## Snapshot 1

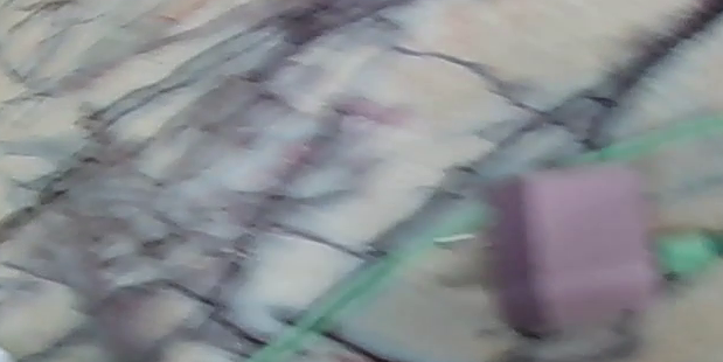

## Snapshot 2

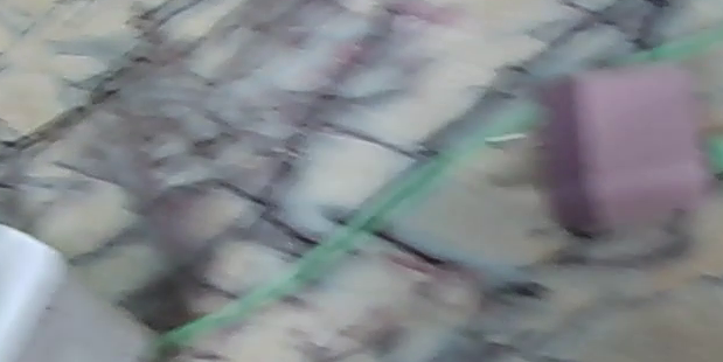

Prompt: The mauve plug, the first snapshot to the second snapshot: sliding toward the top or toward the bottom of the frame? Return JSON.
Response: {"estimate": "toward the top"}

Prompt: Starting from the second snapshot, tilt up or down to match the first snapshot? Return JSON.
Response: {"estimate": "up"}

